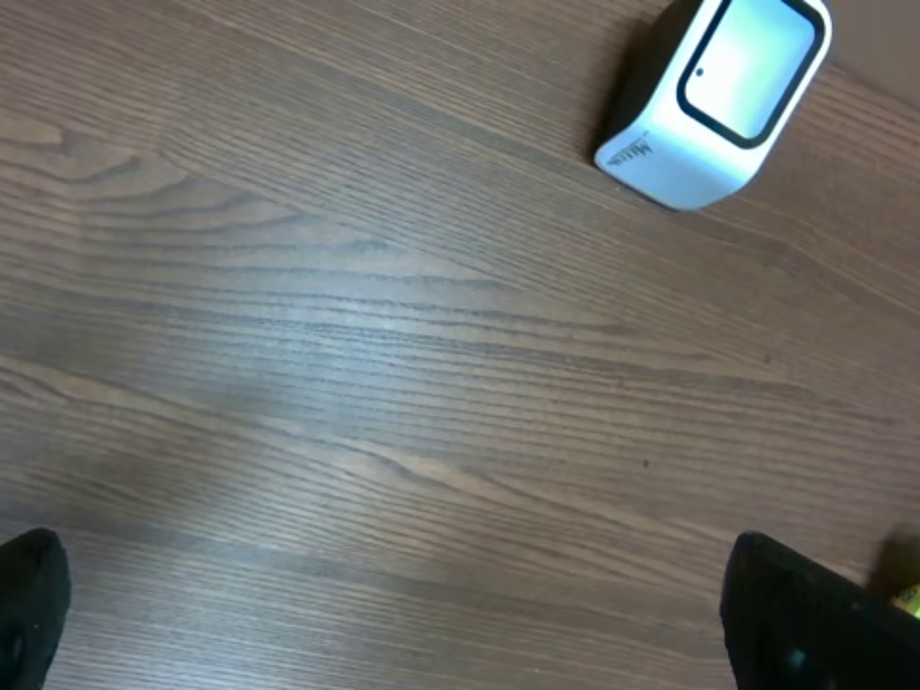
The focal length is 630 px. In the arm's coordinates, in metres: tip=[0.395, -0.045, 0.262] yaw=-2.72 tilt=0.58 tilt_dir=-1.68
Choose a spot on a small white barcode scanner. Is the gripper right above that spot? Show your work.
Small white barcode scanner: at (727, 60)
Where the gripper would land: (239, 420)
Gap right in the image ≈ 0.269 m
Gap up in the image ≈ 0.214 m
Image right, in the arm's axes = (cos(yaw), sin(yaw)) = (cos(-2.72), sin(-2.72)) = (-0.912, -0.409)
Image up, in the arm's axes = (-sin(yaw), cos(yaw)) = (0.409, -0.912)
Move = gap right * image right + gap up * image up = 0.269 * (-0.912, -0.409) + 0.214 * (0.409, -0.912) = (-0.158, -0.305) m
New position = tip + move = (0.395, -0.045) + (-0.158, -0.305) = (0.237, -0.350) m
Length of the move = sqrt((-0.158)^2 + (-0.305)^2) = 0.343 m
Lined up (within 0.02 m)? 0.343 >= 0.02, so no
